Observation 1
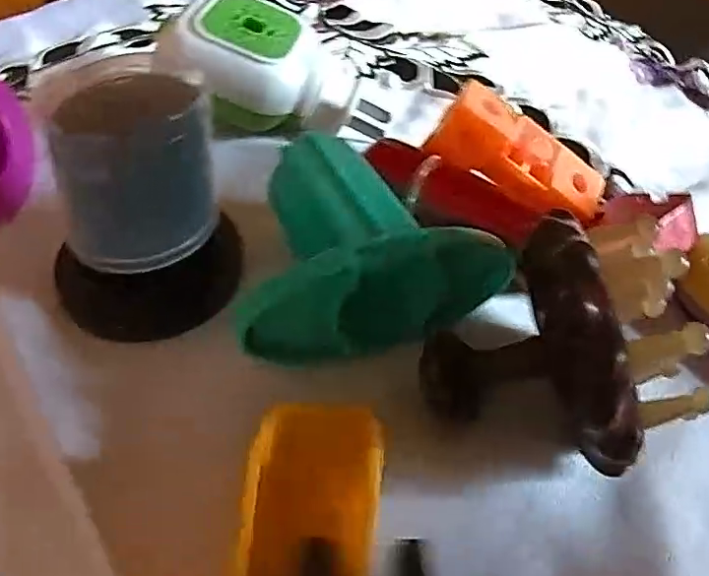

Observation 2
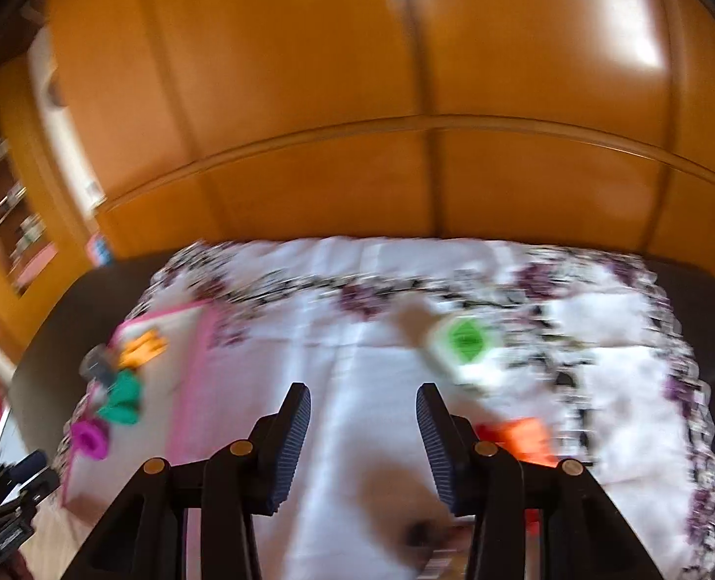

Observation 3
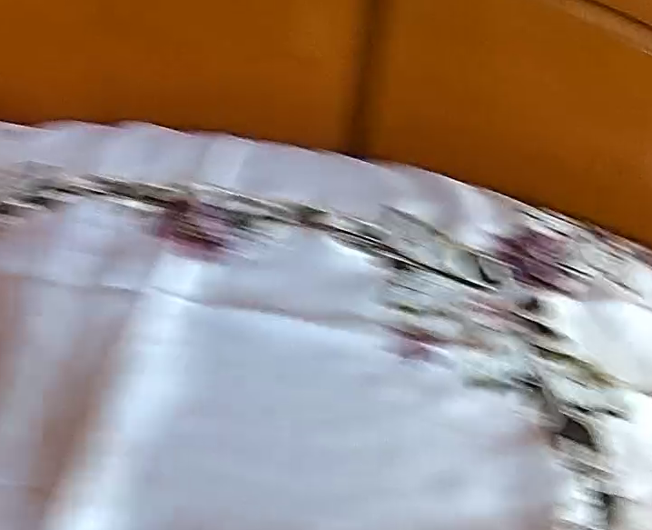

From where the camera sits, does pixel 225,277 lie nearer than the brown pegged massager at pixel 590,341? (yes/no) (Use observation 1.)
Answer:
No
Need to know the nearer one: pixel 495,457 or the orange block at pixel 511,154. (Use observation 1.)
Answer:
pixel 495,457
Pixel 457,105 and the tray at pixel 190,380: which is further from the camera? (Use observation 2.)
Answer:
pixel 457,105
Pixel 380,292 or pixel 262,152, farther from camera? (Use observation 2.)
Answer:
pixel 262,152
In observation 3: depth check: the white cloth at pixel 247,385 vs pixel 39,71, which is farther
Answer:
pixel 39,71
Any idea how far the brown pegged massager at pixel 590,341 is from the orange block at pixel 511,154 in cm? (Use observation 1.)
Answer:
9.7
